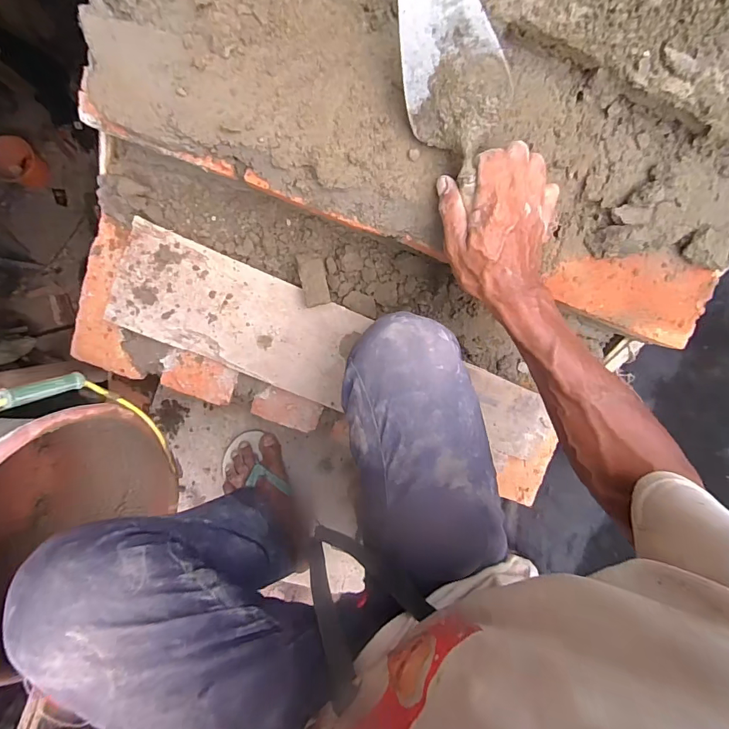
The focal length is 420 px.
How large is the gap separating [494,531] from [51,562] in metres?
0.41

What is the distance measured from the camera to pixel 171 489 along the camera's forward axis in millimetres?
586

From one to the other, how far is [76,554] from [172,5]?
47.4cm

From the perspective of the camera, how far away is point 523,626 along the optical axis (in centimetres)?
27.1

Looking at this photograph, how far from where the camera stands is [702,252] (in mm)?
452

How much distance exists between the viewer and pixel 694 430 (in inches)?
48.49

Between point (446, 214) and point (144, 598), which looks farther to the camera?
point (446, 214)

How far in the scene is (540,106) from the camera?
0.41 meters

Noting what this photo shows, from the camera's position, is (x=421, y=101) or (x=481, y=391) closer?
(x=421, y=101)

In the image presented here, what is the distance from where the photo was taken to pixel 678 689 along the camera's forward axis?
0.18 m

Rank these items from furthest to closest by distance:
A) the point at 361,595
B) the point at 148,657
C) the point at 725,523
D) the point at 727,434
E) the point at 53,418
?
the point at 727,434, the point at 361,595, the point at 53,418, the point at 148,657, the point at 725,523

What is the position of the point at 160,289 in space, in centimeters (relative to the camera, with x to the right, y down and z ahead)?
(-25.4, -9.4, 52.3)

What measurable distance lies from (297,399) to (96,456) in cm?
29.9

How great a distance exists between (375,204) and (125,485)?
1.682ft

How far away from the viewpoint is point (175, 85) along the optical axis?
391 millimetres

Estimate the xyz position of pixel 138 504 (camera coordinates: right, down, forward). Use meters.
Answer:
(-0.321, 0.199, 0.596)

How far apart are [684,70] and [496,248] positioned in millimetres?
233

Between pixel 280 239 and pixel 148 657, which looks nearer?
pixel 148 657

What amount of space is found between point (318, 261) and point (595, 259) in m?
0.32

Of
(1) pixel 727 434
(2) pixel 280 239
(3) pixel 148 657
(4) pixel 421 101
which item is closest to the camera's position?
(3) pixel 148 657

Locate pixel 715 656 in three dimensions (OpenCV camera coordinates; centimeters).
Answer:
(15.1, 12.5, 18.1)

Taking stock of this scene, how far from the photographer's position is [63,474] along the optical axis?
23.74 inches

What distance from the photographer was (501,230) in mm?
373
